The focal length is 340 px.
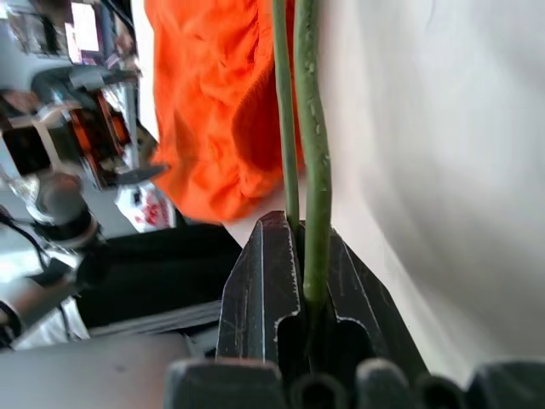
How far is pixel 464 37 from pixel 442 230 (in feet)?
0.18

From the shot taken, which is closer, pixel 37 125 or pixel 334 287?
pixel 334 287

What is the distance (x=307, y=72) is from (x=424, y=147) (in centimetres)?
5.8

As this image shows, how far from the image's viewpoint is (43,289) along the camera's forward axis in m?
0.37

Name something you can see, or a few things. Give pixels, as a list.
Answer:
- green wire (313,128)

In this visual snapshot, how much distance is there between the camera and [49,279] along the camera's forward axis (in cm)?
37.5

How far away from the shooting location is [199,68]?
0.23 metres

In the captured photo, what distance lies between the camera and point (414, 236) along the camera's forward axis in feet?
0.36

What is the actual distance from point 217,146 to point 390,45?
0.14 m

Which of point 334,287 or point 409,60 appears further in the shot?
point 409,60

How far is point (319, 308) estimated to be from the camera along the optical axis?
6.2 centimetres

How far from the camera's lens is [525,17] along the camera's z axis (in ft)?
0.25

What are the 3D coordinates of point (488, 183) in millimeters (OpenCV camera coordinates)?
(59, -5, 89)

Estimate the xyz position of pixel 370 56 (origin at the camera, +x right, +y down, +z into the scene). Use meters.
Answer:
(0.036, -0.051, 0.117)

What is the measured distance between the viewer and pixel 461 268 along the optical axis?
3.87 inches

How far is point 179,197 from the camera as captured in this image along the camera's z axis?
30.3 centimetres

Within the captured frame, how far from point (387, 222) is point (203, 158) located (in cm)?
17.1
